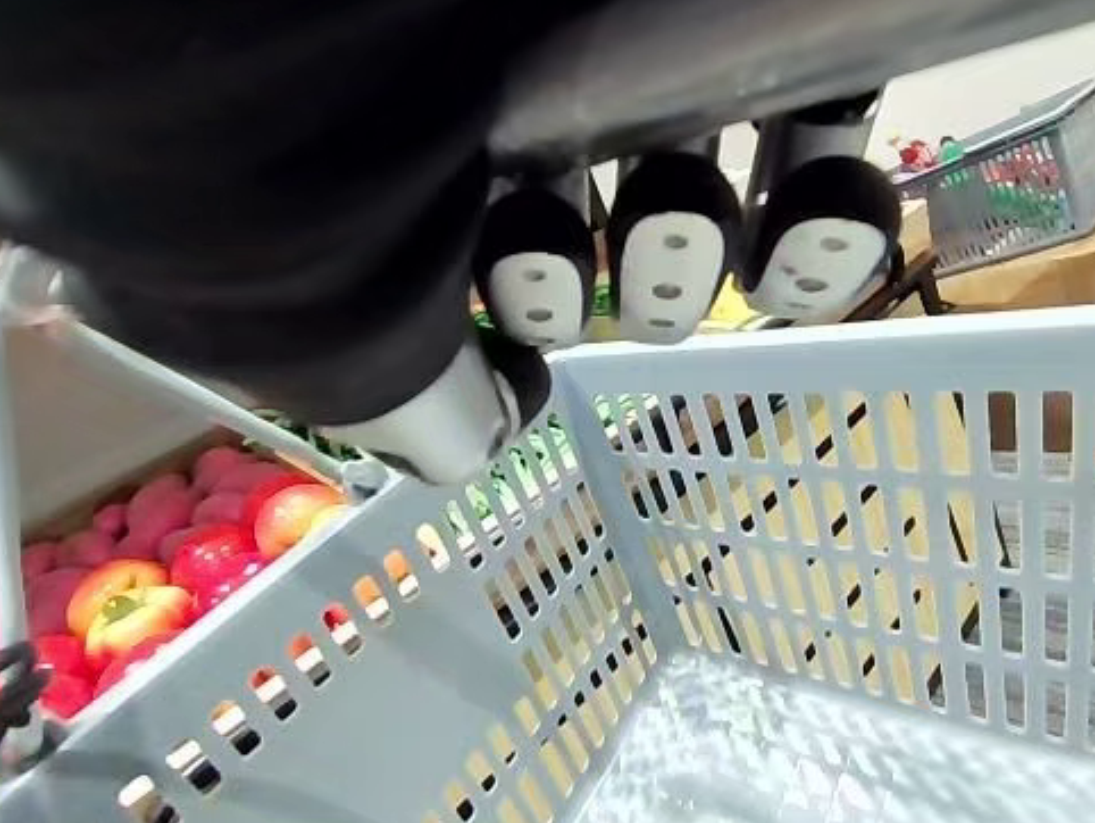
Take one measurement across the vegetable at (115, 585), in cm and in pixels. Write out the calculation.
Real span ≈ 9.1 cm
Endpoints: (67, 617), (153, 561)
Span in pixels = √((153 − 67)² + (617 − 561)²) = 103 px
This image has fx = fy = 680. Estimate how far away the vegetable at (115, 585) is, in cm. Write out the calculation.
Distance = focal length × real span / span in pixels = 680 × 9.1 / 103 = 60.1 cm
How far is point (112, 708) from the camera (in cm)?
21.7
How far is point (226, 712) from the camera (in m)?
0.235
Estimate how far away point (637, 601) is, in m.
0.375
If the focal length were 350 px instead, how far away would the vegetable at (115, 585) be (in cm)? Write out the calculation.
Distance = focal length × real span / span in pixels = 350 × 9.1 / 103 = 30.9 cm
